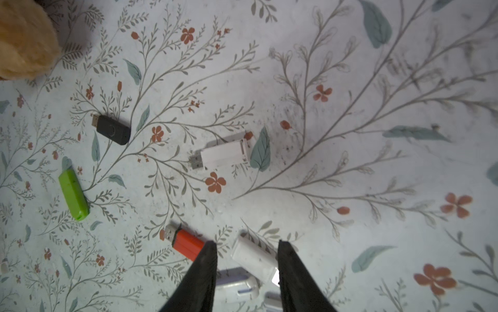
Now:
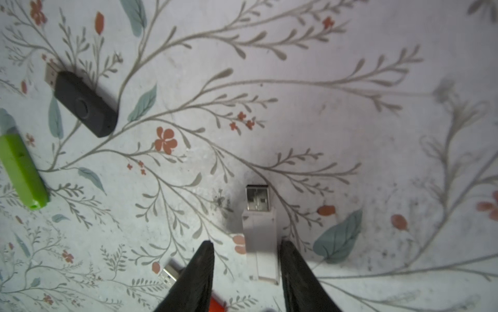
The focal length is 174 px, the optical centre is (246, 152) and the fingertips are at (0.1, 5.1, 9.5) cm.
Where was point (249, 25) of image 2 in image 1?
[186, 59]
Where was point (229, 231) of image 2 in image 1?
[202, 177]
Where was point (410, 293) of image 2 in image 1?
[312, 168]
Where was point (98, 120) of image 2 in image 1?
[120, 133]
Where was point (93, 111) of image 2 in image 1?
[117, 129]
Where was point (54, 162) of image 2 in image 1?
[93, 179]
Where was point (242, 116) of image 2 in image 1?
[193, 102]
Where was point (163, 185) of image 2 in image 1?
[159, 163]
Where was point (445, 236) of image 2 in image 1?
[309, 122]
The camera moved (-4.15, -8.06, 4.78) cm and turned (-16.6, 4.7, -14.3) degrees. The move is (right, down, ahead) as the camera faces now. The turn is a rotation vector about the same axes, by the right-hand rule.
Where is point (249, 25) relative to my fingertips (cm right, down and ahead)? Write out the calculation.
Same point in image 1: (186, 59)
Lens distortion: small, but non-square pixels can throw off triangulation
Depth by eye ≈ 7.6 cm
Right of the camera ≈ 0.1 cm
Down from the camera ≈ -5.2 cm
From the fingertips = (right, down, depth) - fingertips = (0.1, -5.2, 7.6) - (0.1, 5.1, 9.5) = (0.0, -10.3, -1.9) cm
Between the fingers? no
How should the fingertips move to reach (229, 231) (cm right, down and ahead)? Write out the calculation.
Same point in image 1: (202, 177)
Lens distortion: small
With the camera's turn undone = (202, 177) rotated by (16.6, -4.7, 14.3) degrees = (187, 113)
Disparity in y = 113 - 231 = -118 px
Pixels from centre = 113 - 152 = -39 px
Depth = (focal length · move down - pixels from centre · move ahead) / disparity = (174 · (-8.06) - (-39) · 4.78) / (-118) = (-1402.44 - (-186.42)) / (-118) = -1216.02 / (-118) = 10.3 cm
Right of the camera ≈ -1.0 cm
Down from the camera ≈ 4.3 cm
From the fingertips = (right, down, depth) - fingertips = (-1.0, 4.3, 10.3) - (0.1, 5.1, 9.5) = (-1.1, -0.8, 0.8) cm
Between the fingers? maybe
